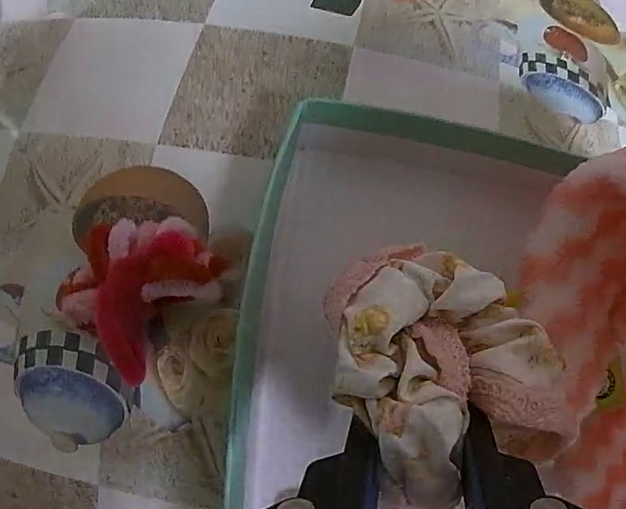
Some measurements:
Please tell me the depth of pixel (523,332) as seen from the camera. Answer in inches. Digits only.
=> 4.3
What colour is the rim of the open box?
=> Pale green, or mint
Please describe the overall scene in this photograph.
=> A dark gripper holds a bunched, floral-patterned fabric item with pink lacy trim over a shallow box with a green rim. A fuzzy pink and white item lies at the right, and a red and pink bundle rests on the patterned table covering to the left of the box.
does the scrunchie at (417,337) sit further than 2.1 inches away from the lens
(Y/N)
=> Y
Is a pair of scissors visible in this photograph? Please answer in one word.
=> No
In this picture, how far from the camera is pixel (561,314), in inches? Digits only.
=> 4.8
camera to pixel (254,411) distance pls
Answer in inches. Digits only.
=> 5.9
